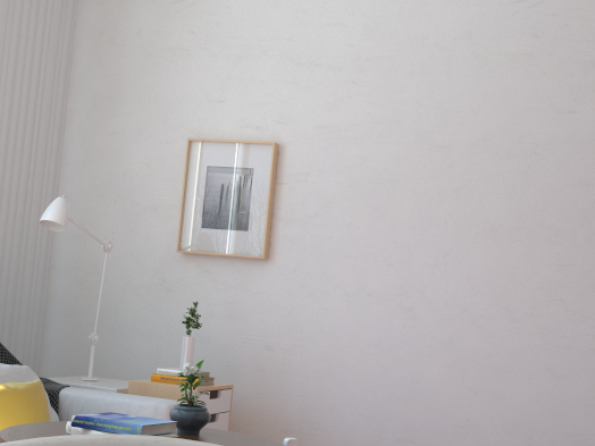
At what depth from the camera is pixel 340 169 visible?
4474mm

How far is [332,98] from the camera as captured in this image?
453cm

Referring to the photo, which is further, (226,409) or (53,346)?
(53,346)

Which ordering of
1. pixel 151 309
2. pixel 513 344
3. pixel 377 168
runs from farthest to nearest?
pixel 151 309 > pixel 377 168 > pixel 513 344

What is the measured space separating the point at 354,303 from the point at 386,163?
2.06ft

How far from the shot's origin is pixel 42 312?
4890mm

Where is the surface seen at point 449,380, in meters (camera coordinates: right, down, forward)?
(0.64, 0.67, 4.20)

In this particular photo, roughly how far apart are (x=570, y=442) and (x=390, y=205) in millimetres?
1257

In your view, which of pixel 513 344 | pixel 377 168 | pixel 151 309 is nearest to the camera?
pixel 513 344

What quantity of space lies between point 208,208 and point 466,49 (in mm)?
1352

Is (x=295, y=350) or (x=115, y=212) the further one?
(x=115, y=212)

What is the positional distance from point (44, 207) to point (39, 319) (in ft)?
1.69

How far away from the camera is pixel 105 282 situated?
482cm

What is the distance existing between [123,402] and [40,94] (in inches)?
63.0

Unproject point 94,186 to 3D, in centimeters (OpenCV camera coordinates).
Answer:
(-96, -17, 489)

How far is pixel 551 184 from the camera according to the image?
4.14 meters

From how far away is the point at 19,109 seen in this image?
4509 millimetres

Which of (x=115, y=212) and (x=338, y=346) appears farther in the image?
(x=115, y=212)

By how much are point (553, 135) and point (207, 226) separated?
1.59m

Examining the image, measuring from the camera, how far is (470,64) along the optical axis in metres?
4.32

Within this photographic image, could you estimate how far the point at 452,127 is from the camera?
4.32 metres

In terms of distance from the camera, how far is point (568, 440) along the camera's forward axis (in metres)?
4.00

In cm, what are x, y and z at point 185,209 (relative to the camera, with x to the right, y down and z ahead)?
(-51, -6, 467)
